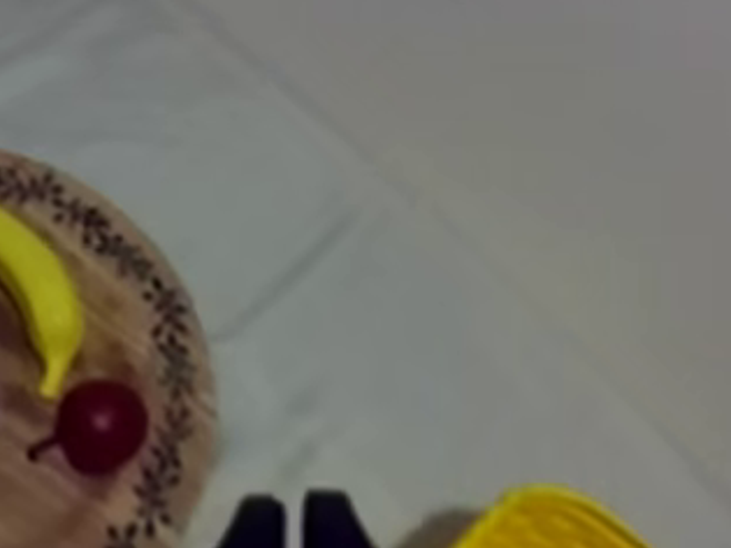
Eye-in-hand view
Estimate how far the spot at (175, 395) lies from the spot at (149, 219) in the physical scene. Report lengths in mm. Just the number.
120
What is the direct line distance between the spot at (646, 96) and the spot at (279, 207) in mm? Just the number.
242
distance from camera to the spot at (646, 96) in mm? Just the number.
524
Can you tell me which is farther away, the spot at (175, 395) or the spot at (279, 207)?
spot at (279, 207)
Is the spot at (458, 363) nearer than 270 millimetres to the camera or not?
No
distance from camera to the spot at (149, 219) in mm? Just the number.
540
Could you estimate how far the spot at (247, 395) is from the camera in mm? Just the number.
504
